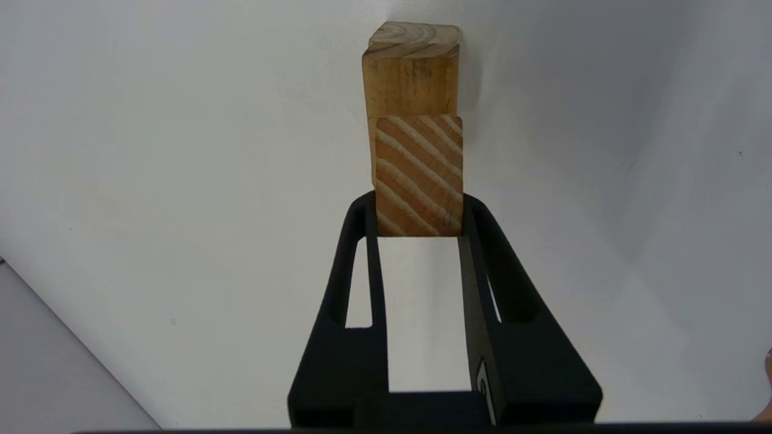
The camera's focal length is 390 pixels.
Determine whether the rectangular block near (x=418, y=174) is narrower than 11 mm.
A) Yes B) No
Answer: B
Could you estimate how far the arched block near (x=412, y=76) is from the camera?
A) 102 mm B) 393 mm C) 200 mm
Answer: A
